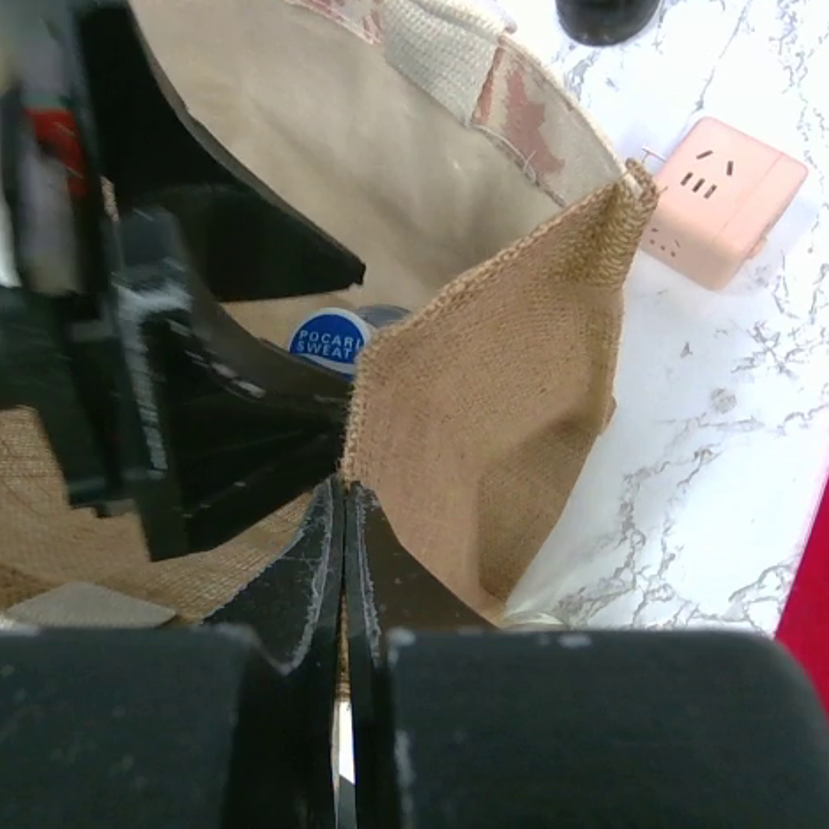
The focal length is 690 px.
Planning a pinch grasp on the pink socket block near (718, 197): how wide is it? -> 0.058 m
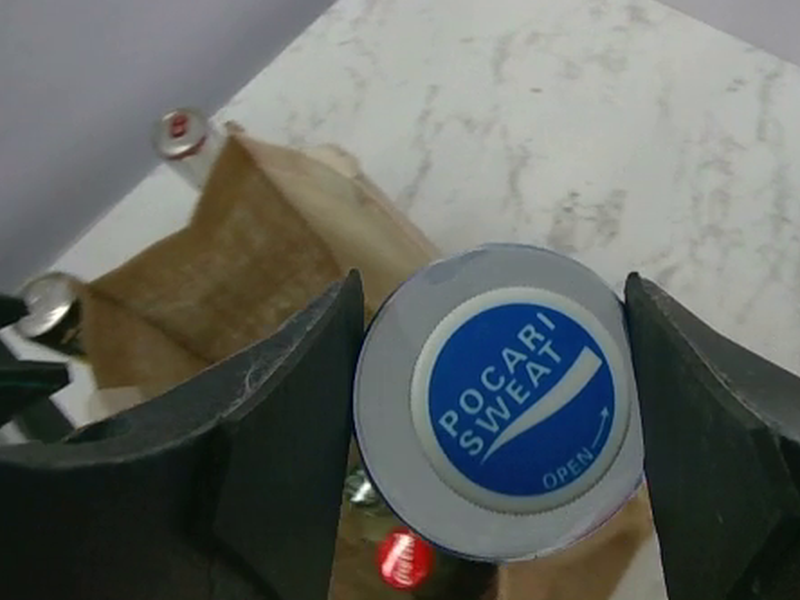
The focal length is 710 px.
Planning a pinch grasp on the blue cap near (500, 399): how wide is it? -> 0.052 m
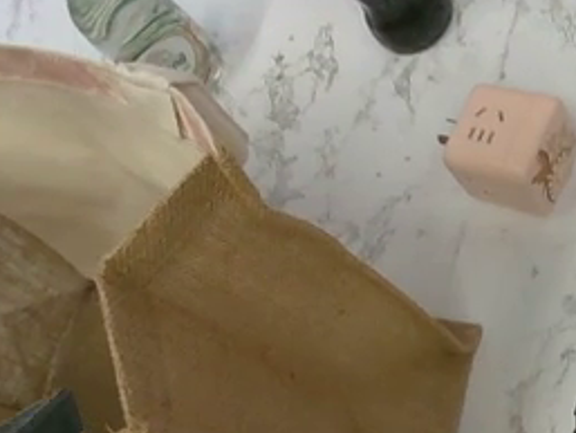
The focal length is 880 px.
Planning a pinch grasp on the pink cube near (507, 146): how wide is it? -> 0.074 m
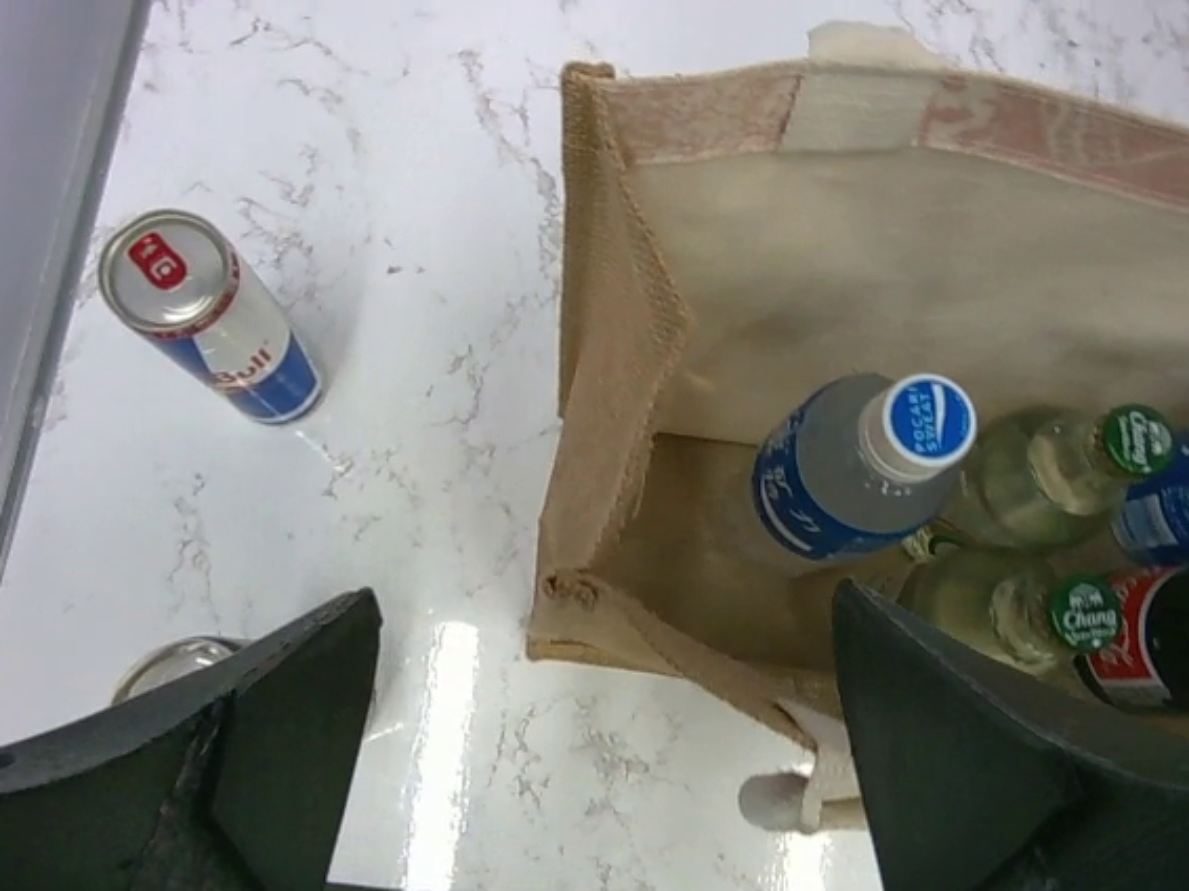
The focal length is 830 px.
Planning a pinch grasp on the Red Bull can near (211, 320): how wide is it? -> 0.049 m
